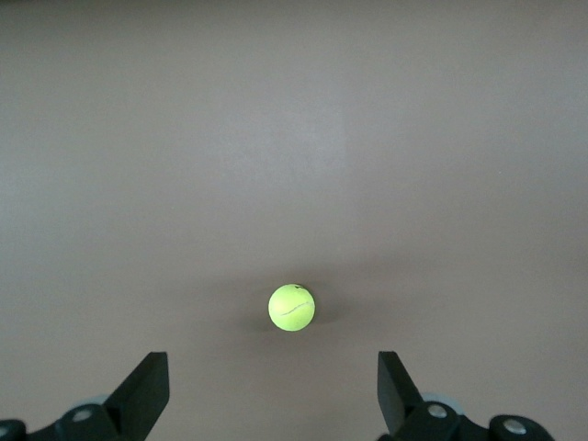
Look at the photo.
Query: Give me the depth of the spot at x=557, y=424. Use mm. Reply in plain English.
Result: The spot at x=557, y=424 sits about 574 mm away.
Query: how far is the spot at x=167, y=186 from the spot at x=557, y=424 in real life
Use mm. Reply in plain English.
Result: Around 731 mm.
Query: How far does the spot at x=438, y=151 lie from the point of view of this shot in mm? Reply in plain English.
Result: 542 mm.
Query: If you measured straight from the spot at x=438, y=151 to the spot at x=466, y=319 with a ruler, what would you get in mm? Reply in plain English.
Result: Around 270 mm, point to point.
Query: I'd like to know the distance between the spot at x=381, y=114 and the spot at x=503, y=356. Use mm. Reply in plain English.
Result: My estimate is 434 mm.
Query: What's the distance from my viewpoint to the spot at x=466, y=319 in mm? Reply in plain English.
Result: Estimated at 566 mm.
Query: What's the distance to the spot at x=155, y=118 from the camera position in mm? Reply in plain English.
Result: Looks like 540 mm.
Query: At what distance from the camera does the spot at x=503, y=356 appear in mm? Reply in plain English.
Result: Approximately 570 mm.
